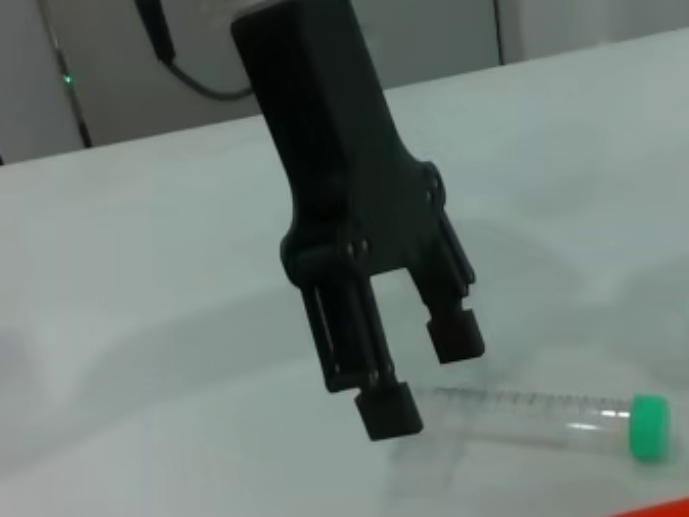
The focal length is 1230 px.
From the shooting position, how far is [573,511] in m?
0.43

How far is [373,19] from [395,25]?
0.132 feet

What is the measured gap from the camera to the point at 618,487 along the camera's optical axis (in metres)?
0.44

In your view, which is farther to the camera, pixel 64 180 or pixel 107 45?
pixel 107 45

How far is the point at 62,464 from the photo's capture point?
50.3 centimetres

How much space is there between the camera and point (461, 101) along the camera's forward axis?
2.539 feet

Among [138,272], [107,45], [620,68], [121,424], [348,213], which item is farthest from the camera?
[107,45]

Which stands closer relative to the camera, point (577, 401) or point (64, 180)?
point (577, 401)

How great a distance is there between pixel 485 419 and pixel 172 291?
0.635 ft

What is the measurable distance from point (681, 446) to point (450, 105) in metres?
0.36

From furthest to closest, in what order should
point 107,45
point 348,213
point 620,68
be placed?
point 107,45
point 620,68
point 348,213

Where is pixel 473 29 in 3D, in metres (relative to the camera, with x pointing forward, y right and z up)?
(2.152, 0.223, 0.394)

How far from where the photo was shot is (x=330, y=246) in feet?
1.36

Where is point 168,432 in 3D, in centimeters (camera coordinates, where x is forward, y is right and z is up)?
(51.1, -7.2, -7.1)

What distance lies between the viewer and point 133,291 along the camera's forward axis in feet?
2.02

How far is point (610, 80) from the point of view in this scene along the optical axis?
2.523ft

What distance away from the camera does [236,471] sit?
483mm

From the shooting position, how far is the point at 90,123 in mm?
2183

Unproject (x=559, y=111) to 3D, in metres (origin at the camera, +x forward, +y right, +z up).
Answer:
(0.738, 0.128, 0.088)

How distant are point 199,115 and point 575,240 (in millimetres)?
1656

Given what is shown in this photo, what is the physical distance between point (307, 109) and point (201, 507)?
15.9cm

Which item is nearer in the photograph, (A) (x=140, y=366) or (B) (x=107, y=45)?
(A) (x=140, y=366)

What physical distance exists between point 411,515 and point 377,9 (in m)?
1.76
